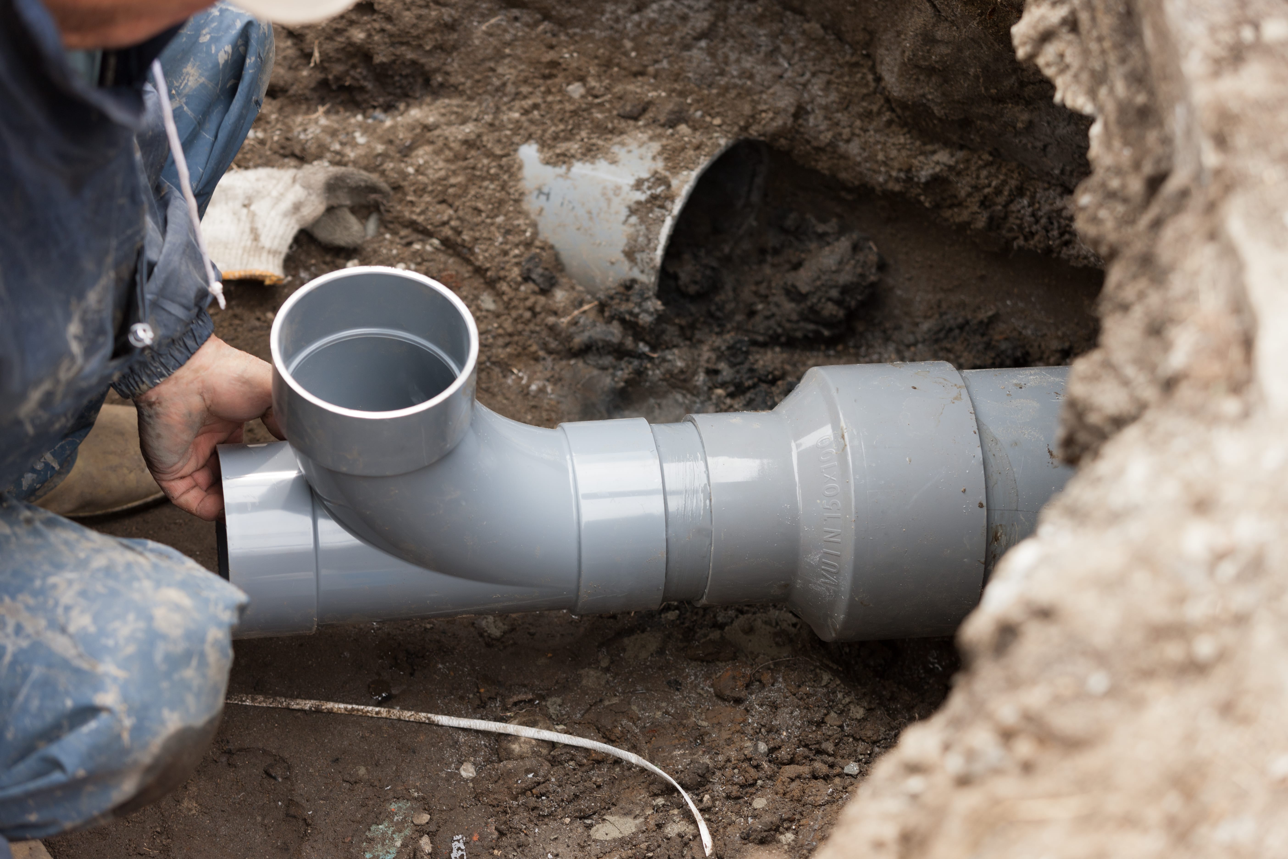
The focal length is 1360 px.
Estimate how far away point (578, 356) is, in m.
1.051
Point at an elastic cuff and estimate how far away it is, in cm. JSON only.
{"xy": [164, 358], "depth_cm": 78.3}
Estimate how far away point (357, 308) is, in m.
0.756
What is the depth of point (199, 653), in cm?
66.8
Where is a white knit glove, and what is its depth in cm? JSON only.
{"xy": [281, 214], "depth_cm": 102.5}
